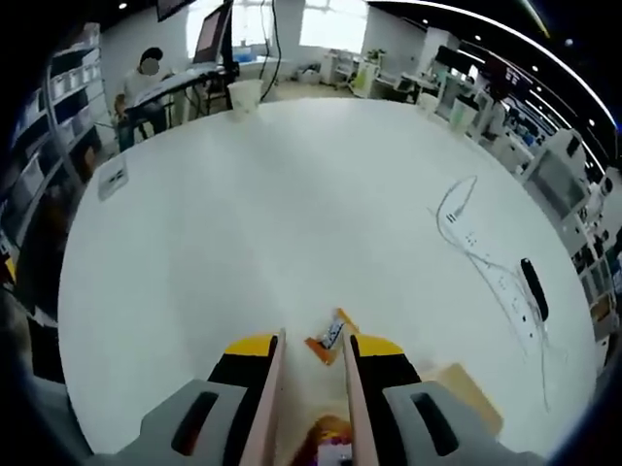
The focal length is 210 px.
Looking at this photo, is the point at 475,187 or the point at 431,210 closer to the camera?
the point at 431,210

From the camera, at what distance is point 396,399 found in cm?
5.1

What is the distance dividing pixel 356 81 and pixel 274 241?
13.072 ft

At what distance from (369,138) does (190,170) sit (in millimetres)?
321

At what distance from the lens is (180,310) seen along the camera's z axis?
0.145 meters

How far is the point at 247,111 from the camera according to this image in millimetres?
350

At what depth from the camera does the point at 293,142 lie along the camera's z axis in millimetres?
311

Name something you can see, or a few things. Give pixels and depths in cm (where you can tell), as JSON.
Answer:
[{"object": "round white table", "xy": [292, 214], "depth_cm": 21.9}, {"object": "thin cable", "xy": [475, 255]}]

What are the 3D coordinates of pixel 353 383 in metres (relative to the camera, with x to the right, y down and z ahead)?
(0.015, 0.055, 0.063)

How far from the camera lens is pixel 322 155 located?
29.2cm

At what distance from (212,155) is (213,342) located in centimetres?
27.0

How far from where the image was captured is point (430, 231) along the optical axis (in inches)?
8.87

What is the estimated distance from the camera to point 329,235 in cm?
20.7

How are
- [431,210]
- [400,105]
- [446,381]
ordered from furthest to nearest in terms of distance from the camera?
[400,105], [431,210], [446,381]

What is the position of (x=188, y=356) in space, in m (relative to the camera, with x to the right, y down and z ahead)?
(-0.102, 0.094, 0.124)

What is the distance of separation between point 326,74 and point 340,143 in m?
4.363

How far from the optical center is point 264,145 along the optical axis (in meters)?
0.300

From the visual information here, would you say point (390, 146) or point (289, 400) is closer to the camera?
point (289, 400)
